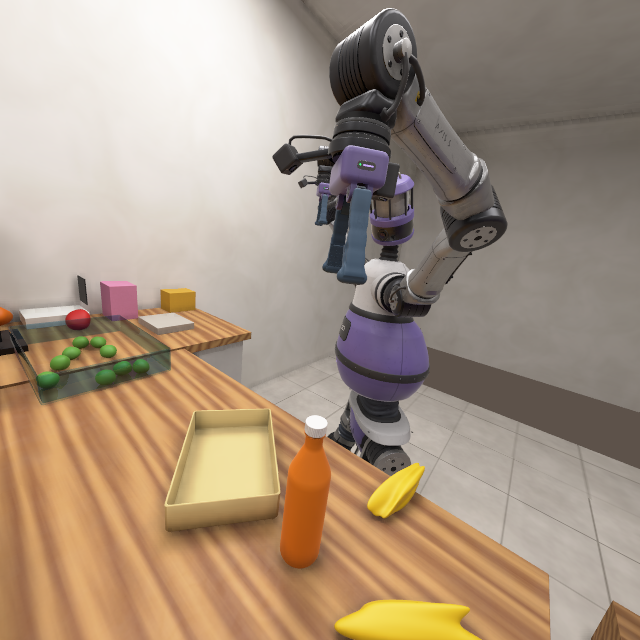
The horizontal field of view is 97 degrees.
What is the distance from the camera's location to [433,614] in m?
0.39

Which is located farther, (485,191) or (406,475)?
(406,475)

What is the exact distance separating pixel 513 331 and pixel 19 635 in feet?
14.62

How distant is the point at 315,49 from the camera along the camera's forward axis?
2.20 meters

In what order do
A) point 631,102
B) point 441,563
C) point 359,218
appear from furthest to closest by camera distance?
point 631,102
point 441,563
point 359,218

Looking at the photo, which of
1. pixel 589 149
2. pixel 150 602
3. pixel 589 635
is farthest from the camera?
pixel 589 149

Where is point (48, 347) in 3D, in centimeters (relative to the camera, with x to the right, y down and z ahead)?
(-104.2, 10.6, 108.0)

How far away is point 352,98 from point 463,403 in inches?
120.86

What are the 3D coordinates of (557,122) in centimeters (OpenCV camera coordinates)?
(268.2, -223.0, 317.7)

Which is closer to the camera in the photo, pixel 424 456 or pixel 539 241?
pixel 424 456

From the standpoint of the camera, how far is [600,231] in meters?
3.09

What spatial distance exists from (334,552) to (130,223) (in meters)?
1.76

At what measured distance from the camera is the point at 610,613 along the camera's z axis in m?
1.04

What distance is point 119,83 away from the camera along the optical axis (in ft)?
4.46

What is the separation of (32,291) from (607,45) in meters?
3.99

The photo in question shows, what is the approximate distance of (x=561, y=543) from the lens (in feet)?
4.89

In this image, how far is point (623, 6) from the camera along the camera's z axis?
5.738 ft

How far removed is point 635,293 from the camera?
9.822ft

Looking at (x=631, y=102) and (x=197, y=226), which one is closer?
(x=197, y=226)

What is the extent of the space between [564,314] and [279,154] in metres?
4.26

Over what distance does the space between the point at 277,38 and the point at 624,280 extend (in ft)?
13.22

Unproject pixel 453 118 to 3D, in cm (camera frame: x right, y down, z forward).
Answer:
(161.9, -244.3, 341.1)

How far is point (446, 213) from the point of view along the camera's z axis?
20.11 inches
